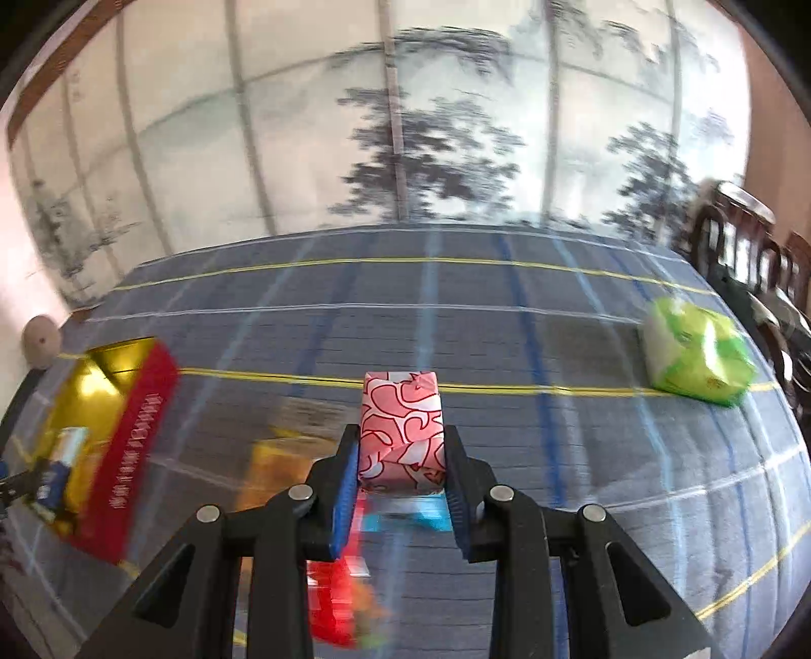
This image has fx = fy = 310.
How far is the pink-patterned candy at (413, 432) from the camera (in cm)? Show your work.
Physical size ≈ 2.9 cm
Opposite edges: (360, 432), (443, 433)
Size in the image = √((443 - 360)² + (433 - 432)²) = 83 px
Distance from the camera = focal length · physical size / size in the image = 310 · 2.9 / 83 = 10.8 cm
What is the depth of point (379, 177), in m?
0.836
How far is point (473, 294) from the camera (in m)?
0.340
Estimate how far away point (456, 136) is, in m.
0.740
